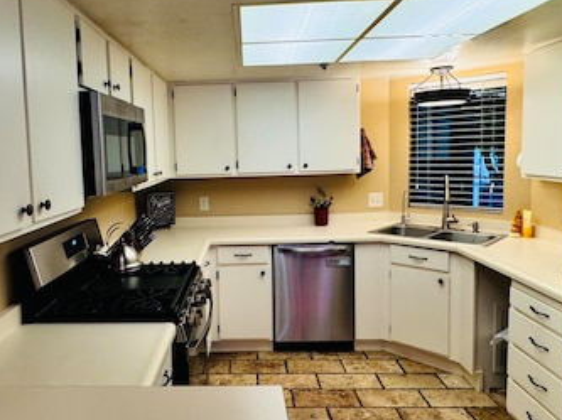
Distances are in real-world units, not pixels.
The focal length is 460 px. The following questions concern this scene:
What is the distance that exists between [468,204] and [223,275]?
6.60 feet

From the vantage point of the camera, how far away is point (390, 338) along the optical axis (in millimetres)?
3687

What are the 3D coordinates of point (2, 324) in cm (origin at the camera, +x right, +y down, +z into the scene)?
(-107, 44, 167)

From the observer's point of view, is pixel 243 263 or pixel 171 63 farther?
pixel 243 263

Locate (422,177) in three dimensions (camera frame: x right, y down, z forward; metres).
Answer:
(1.17, -0.28, 4.04)

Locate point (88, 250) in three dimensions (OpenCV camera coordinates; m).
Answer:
(-1.04, 0.21, 2.38)

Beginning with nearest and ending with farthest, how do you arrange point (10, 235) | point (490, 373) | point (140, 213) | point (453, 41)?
point (10, 235) → point (453, 41) → point (490, 373) → point (140, 213)

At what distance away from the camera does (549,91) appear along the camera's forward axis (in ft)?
9.52

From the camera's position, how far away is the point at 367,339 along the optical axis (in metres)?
3.76

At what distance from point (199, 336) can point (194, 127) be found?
1789 millimetres

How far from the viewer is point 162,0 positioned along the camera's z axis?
5.59 feet

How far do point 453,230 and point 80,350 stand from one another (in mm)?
3060

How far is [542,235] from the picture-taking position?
339 centimetres

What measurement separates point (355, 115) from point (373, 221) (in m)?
0.97

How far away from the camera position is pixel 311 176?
13.6 ft

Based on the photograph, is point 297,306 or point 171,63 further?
point 297,306

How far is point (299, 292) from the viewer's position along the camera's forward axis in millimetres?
3660

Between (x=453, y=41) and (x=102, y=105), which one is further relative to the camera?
(x=453, y=41)

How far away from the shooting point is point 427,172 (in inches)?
158

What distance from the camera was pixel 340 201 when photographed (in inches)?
166

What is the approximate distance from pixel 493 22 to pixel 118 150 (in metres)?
1.93

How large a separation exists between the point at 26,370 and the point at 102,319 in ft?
1.39

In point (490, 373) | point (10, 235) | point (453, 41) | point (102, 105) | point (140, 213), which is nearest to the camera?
point (10, 235)
